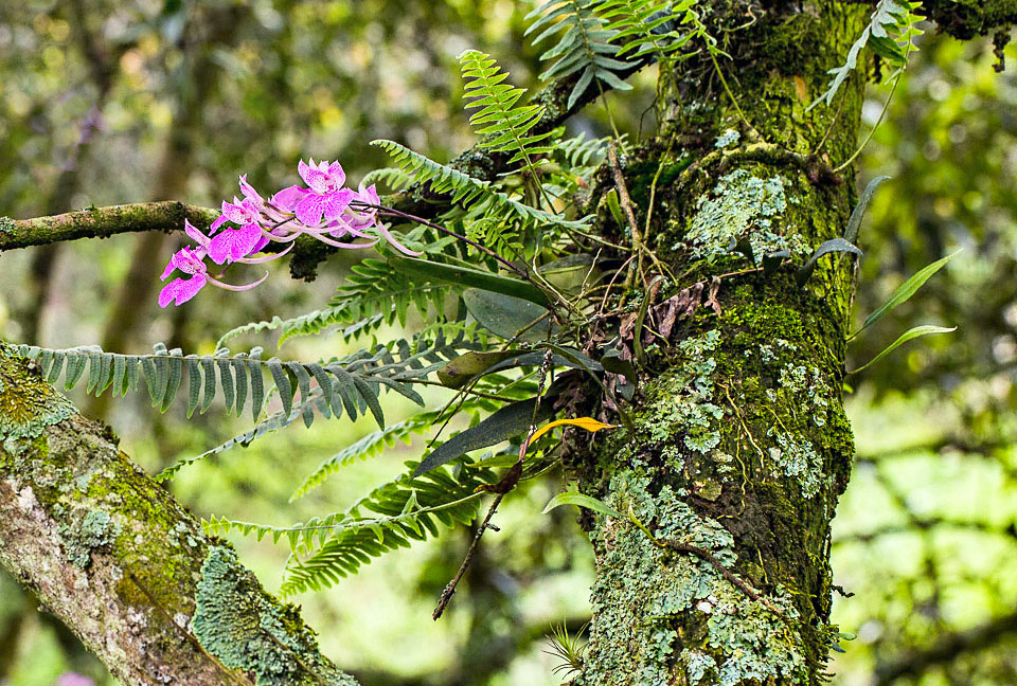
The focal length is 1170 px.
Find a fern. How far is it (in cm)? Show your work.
Pixel: (246, 374)
Edge pixels: (17, 348), (449, 358)
Apparent size = √((449 - 17)² + (358 - 348)²) = 432 px
Physical size ≈ 27.9 cm
Depth = focal length × physical size / apparent size = 1170 × 27.9 / 432 = 75.6 cm
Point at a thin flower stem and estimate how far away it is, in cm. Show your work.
Pixel: (445, 231)
Edge pixels: (354, 201), (528, 273)
Apparent size = √((528 - 354)² + (273 - 201)²) = 188 px
Physical size ≈ 11.4 cm
Depth = focal length × physical size / apparent size = 1170 × 11.4 / 188 = 70.9 cm
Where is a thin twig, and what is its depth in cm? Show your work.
Pixel: (706, 558)
Edge pixels: (628, 515), (784, 615)
Apparent size = √((784 - 628)² + (615 - 515)²) = 185 px
Physical size ≈ 10.3 cm
Depth = focal length × physical size / apparent size = 1170 × 10.3 / 185 = 65.1 cm
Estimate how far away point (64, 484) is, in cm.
63.8
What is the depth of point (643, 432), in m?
0.70
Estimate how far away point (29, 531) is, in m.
0.63
